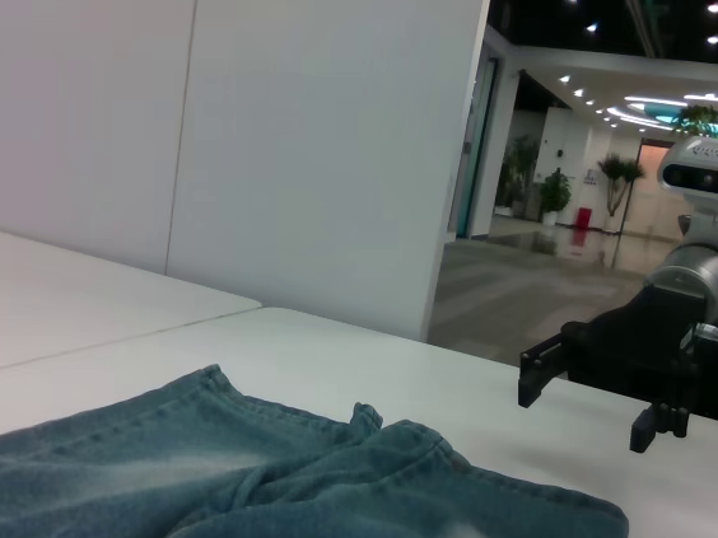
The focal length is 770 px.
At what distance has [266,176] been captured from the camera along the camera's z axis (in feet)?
3.420

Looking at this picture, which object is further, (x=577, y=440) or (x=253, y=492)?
(x=577, y=440)

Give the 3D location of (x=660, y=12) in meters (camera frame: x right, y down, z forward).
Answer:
(2.261, -1.935, 5.965)

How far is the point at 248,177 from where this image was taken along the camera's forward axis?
1.054 m

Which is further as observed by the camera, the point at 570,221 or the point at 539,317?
the point at 570,221

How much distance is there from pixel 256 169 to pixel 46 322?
14.46 inches

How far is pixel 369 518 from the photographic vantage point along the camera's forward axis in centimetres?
43.4

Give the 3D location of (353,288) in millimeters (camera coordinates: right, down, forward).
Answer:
(-7, 25, 1007)

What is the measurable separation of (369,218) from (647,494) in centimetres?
51.3

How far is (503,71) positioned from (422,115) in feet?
18.659

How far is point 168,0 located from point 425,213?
0.470 m

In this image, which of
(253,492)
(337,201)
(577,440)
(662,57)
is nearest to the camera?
(253,492)

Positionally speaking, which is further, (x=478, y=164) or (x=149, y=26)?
(x=478, y=164)

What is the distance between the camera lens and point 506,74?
6345mm

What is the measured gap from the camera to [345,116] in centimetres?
98.7

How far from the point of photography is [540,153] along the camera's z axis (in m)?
6.303

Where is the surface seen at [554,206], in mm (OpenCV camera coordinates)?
(1573, -502, 6302)

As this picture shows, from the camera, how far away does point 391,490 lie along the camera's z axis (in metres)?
0.483

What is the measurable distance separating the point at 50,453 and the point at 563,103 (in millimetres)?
6186

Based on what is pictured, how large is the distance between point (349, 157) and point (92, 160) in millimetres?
418

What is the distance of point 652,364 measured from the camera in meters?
0.536

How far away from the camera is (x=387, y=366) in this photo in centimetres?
81.3

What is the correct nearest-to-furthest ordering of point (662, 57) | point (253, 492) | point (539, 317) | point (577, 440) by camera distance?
point (253, 492)
point (577, 440)
point (539, 317)
point (662, 57)
